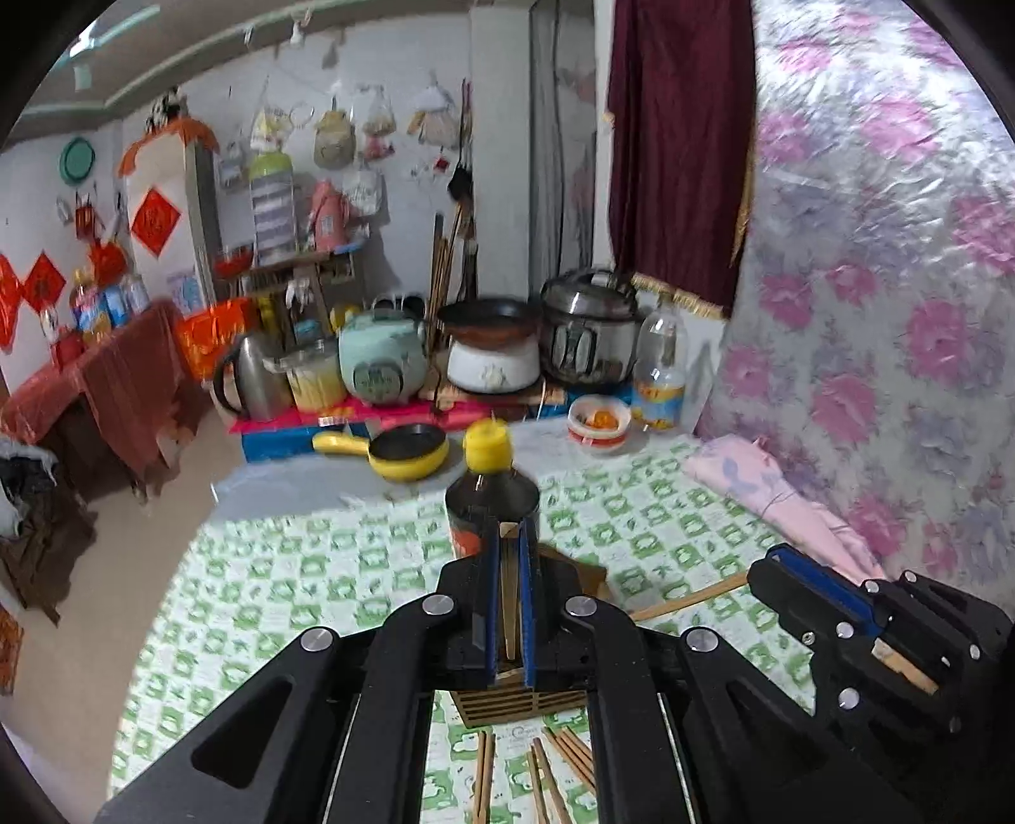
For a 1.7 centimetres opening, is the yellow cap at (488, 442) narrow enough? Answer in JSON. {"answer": false}
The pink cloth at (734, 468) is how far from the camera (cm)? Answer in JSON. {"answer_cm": 56.9}
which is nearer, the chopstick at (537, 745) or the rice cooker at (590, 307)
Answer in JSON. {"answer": "chopstick"}
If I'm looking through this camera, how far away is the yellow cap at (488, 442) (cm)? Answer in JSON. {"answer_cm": 27.5}
